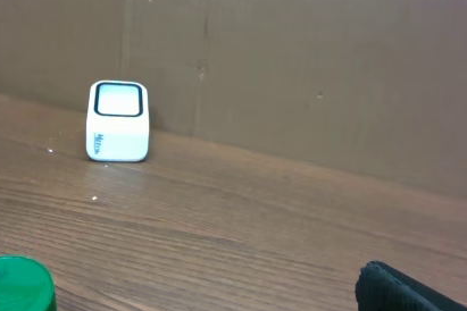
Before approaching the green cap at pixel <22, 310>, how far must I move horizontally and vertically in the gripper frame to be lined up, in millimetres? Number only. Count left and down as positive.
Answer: 90, 99
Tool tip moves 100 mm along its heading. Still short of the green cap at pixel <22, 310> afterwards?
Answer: Nope.
